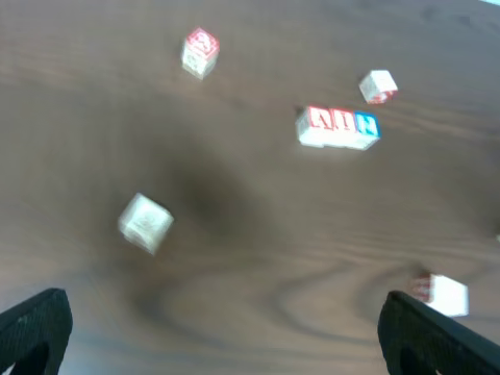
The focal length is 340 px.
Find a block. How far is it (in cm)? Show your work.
Location: (202, 46)
Edges: (187, 71), (211, 35)
Span in pixels = sqrt((211 - 187)**2 + (71 - 35)**2) = 43 px
Real span ~ 4.7 cm
Depth = focal length * real span / span in pixels = 340 * 4.7 / 43 = 37.2 cm
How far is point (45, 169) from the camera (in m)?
0.304
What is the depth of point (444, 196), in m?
0.421
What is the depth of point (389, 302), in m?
0.092
